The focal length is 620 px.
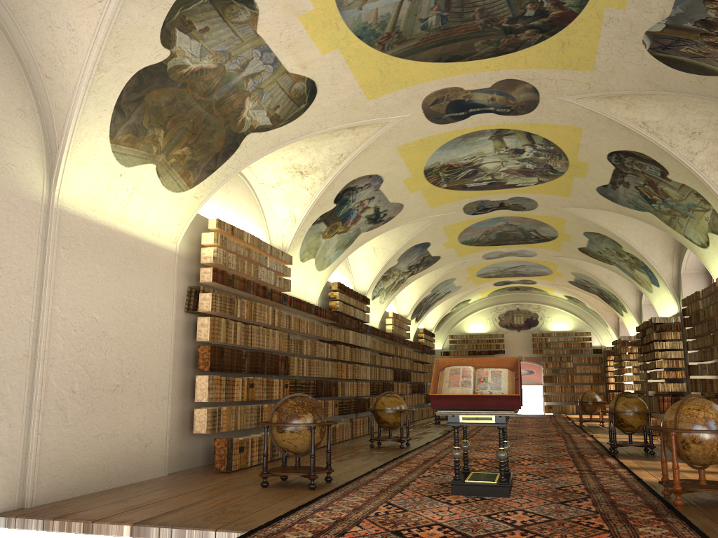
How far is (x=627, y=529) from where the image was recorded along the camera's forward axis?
6678 mm

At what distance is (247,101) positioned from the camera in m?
10.8

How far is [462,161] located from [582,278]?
52.3 ft

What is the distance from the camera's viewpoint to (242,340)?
506 inches

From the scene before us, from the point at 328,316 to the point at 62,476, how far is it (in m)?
10.4

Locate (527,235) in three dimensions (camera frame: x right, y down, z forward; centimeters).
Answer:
(665, -180, 2452)

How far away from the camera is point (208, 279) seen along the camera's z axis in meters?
11.9

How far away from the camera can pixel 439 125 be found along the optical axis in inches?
557

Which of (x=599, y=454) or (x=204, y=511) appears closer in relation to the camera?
(x=204, y=511)

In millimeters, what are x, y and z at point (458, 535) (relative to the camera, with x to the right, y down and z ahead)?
(1021, 2616, 6395)

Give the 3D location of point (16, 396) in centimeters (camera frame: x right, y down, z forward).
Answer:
(-441, 149, 800)

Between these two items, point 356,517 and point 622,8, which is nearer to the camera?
point 356,517

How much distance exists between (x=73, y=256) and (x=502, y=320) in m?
33.1

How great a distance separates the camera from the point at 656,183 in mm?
14958

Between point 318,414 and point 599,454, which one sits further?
point 599,454

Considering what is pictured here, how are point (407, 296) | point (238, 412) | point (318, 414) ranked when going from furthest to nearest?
point (407, 296) > point (238, 412) > point (318, 414)

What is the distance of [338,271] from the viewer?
855 inches

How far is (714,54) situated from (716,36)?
18.1 inches

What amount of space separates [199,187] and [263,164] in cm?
315

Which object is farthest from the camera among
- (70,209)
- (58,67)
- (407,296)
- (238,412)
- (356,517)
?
(407,296)

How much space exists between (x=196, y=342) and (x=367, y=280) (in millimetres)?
11622

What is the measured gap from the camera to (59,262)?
28.7 ft

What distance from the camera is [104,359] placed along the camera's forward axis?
9553 mm
